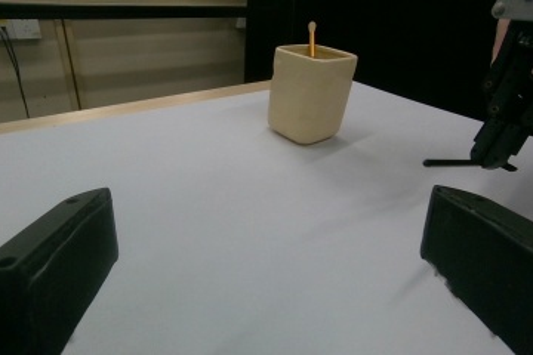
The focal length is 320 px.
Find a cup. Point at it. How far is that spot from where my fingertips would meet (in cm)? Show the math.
Where the fingertips would meet: pixel (264, 199), depth: about 11.4 cm
Cup: pixel (308, 92), depth: about 38.2 cm
Ahead = object depth - fingertip depth = 38.2 - 11.4 = 26.8 cm
Right of the fingertips: about 7.5 cm
Down from the fingertips: about -10.9 cm
Distance = sqrt(ahead^2 + right^2 + down^2) = sqrt(26.8^2 + 7.5^2 + (-10.9)^2) = 29.9 cm
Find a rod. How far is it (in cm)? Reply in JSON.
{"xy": [449, 161], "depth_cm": 40.8}
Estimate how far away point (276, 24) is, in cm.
133.7
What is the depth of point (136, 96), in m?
1.603
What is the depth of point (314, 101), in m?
0.386
